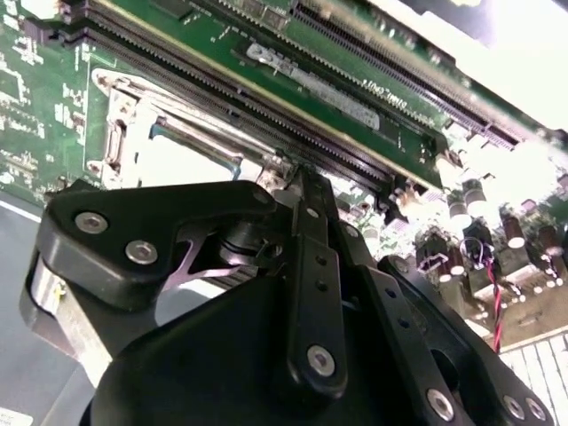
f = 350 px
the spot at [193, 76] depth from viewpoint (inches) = 5.4
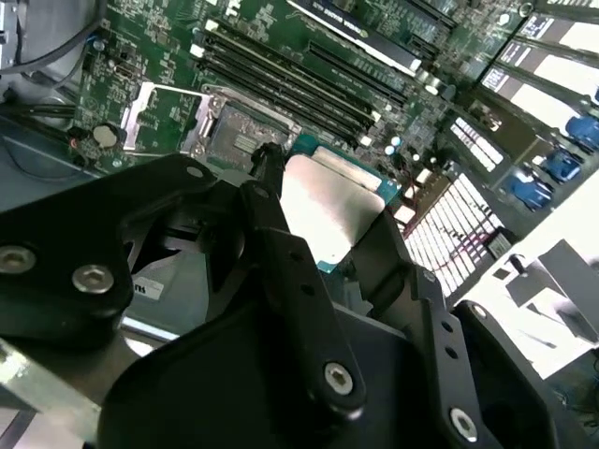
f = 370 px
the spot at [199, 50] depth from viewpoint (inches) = 10.7
